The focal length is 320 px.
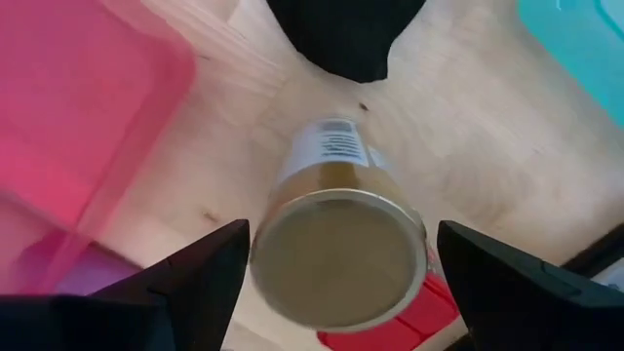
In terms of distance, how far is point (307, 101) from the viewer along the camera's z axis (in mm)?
192

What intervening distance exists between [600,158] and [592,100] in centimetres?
4.0

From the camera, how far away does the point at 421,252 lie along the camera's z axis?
9.9 cm

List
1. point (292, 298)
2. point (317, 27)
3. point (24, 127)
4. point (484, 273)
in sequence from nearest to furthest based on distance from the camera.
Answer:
point (484, 273) → point (292, 298) → point (317, 27) → point (24, 127)

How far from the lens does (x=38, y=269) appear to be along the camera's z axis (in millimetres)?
202

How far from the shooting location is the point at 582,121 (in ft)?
0.627

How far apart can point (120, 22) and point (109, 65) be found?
0.026m

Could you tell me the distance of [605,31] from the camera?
11.9 centimetres

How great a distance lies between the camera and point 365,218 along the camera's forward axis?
0.315ft

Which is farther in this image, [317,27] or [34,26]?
[34,26]

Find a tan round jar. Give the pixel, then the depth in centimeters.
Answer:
[335, 255], 10.1 centimeters

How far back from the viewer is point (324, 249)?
0.100 m

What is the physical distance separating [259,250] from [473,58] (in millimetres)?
163

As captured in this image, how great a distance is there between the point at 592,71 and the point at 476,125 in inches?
2.28

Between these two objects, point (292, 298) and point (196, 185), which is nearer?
point (292, 298)

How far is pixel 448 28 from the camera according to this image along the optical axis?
0.174 metres

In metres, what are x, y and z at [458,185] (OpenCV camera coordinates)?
(0.097, 0.006, 0.210)

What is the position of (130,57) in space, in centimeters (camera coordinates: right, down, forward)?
(-10.8, -7.1, 18.4)
